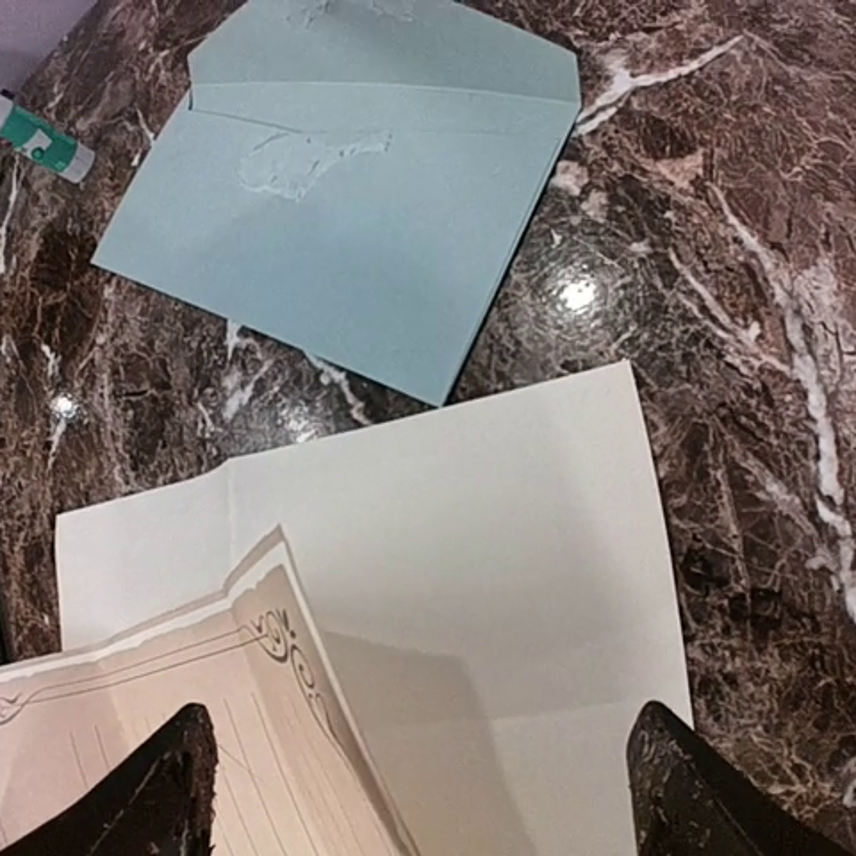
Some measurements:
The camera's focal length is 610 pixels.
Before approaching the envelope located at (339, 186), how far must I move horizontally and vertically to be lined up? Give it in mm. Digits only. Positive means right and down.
-30, -77

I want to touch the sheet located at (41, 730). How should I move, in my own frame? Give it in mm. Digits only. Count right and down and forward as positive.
-153, +105, +60

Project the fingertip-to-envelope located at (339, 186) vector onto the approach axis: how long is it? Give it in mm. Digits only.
165

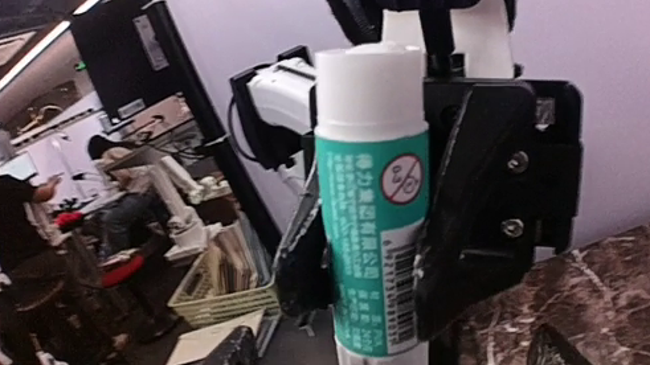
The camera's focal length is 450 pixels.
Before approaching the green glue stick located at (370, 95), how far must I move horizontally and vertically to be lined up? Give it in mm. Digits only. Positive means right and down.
-4, -56

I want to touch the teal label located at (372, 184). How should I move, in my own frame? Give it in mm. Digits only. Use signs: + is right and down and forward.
-4, -40, +9

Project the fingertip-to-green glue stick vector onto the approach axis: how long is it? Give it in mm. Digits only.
14

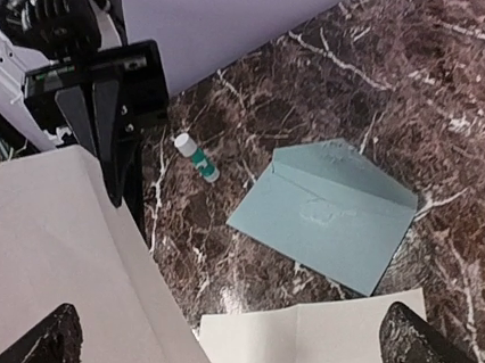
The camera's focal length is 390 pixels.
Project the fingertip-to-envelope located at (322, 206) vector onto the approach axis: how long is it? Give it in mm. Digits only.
310

